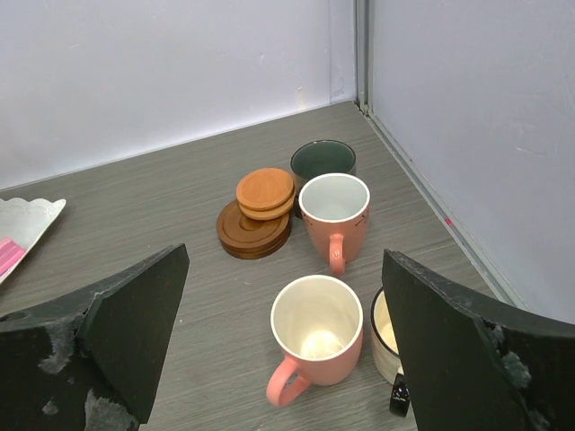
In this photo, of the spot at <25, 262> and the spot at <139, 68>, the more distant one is the spot at <139, 68>.
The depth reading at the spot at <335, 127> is 69.1 cm.
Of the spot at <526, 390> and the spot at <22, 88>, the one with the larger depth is the spot at <22, 88>.
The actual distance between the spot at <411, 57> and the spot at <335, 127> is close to 19.3 cm.
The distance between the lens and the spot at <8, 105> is 63.5 cm.
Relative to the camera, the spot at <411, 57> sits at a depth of 54.3 cm.
